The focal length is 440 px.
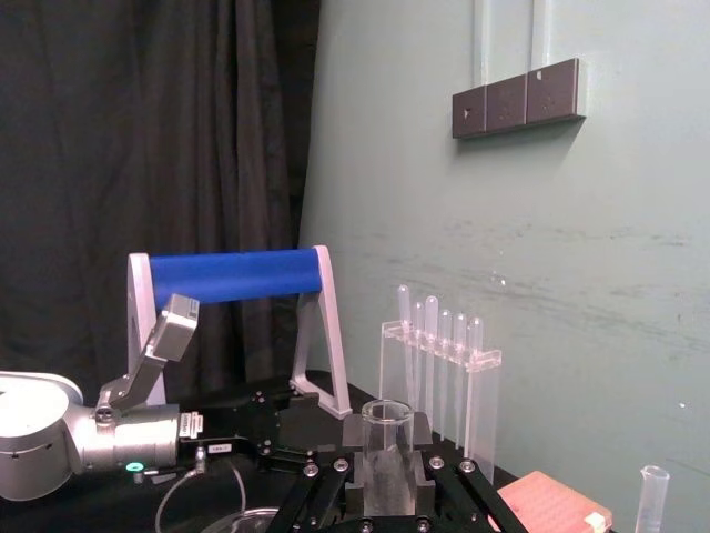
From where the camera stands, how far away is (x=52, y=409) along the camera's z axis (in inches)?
14.56

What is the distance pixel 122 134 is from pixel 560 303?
3.604 ft

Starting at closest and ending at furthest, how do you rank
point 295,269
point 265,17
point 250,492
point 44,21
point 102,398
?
1. point 102,398
2. point 250,492
3. point 295,269
4. point 265,17
5. point 44,21

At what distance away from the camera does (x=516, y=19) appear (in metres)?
0.789

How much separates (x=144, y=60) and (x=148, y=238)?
0.456m

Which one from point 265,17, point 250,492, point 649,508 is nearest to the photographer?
point 649,508

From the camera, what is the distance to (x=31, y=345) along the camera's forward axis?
1070mm

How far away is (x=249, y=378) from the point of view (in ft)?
3.345

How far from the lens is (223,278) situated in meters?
0.616

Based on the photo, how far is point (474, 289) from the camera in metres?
0.927

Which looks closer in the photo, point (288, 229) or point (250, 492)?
point (250, 492)

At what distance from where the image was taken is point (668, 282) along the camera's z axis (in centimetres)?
62.6

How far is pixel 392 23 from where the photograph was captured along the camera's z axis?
107.2cm

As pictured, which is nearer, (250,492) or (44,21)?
(250,492)

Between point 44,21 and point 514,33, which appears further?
point 44,21

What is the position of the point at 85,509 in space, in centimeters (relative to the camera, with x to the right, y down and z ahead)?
(-30.6, 26.4, 48.4)

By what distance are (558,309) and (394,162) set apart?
0.549 metres

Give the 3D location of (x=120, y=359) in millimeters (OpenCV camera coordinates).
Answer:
(-632, 227, 1148)

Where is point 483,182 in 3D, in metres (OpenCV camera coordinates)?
(0.251, -0.185, 0.886)

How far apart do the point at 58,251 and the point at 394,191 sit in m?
0.852

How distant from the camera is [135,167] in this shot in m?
1.126

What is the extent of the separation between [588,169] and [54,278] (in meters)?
1.204

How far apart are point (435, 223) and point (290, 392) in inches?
24.55
